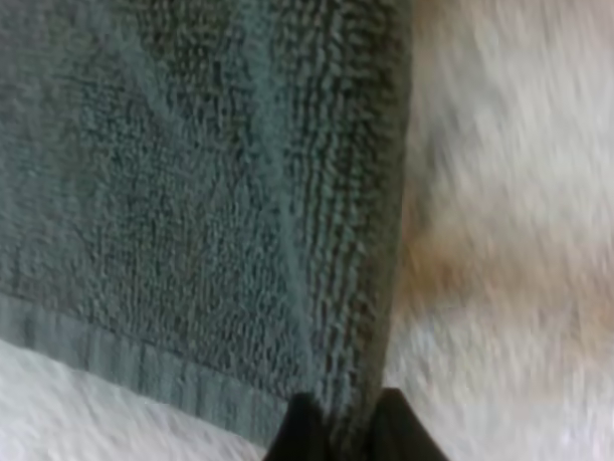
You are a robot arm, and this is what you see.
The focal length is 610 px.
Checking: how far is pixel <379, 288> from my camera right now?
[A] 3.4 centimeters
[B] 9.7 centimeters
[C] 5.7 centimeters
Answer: [B] 9.7 centimeters
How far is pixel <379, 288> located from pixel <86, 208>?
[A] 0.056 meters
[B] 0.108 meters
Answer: [A] 0.056 meters
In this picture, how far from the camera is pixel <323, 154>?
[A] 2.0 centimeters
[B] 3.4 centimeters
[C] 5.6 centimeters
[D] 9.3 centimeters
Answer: [D] 9.3 centimeters
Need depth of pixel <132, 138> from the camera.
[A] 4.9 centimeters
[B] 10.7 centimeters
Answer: [B] 10.7 centimeters
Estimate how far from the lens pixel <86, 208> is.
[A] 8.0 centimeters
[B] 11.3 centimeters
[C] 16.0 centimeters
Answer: [B] 11.3 centimeters
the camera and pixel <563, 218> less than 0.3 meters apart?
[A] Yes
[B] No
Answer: [A] Yes
